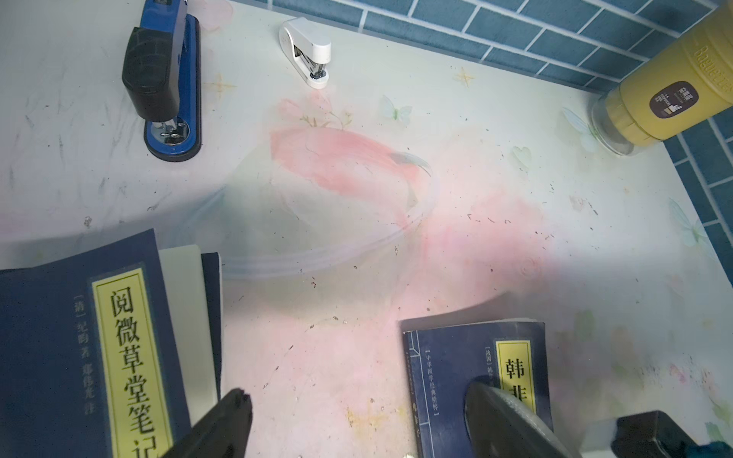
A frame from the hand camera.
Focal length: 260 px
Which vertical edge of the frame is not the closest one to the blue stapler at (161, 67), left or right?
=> right
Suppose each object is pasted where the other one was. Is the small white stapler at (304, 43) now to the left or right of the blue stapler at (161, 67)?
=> left
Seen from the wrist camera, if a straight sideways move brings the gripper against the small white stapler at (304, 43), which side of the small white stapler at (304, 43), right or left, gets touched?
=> right
